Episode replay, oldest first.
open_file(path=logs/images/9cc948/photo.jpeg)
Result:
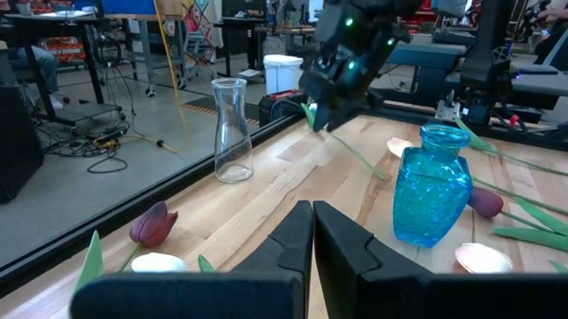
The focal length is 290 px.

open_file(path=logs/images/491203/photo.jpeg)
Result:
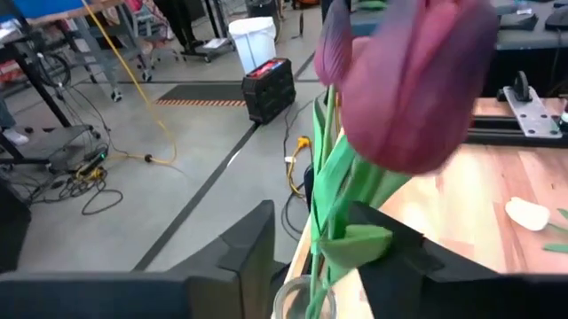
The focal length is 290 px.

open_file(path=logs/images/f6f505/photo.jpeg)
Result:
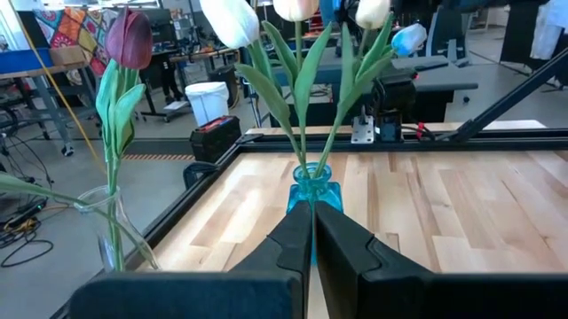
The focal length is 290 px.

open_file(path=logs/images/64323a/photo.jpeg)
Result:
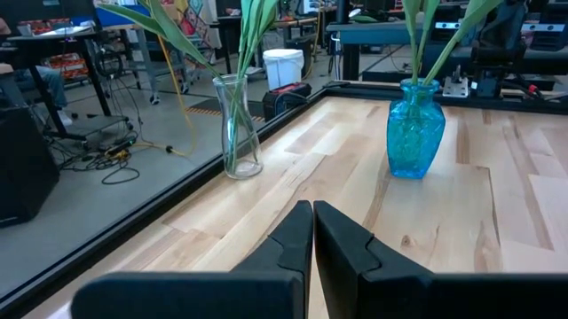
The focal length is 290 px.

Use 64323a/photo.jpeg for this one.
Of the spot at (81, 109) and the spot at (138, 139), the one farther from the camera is the spot at (81, 109).
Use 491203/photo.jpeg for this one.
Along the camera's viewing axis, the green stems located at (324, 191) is 0.17 metres out.
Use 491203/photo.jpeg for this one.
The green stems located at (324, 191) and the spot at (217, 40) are 4.48 metres apart.
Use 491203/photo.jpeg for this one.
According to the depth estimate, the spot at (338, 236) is 0.18 metres from the camera.
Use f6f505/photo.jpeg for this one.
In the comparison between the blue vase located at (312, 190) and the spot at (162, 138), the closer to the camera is the blue vase located at (312, 190).
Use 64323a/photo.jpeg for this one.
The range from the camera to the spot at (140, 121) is 3.19 metres.
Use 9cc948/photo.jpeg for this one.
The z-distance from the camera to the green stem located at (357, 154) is 0.52 metres.
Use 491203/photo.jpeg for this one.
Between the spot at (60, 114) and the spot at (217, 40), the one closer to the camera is the spot at (60, 114).
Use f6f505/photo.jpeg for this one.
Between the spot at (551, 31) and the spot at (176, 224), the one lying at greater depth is the spot at (551, 31).
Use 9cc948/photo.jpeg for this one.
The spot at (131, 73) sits 4.51 metres from the camera.
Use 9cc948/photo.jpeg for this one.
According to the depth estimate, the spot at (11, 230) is 1.49 metres from the camera.
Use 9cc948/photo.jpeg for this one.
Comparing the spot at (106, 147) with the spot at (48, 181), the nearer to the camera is the spot at (48, 181).
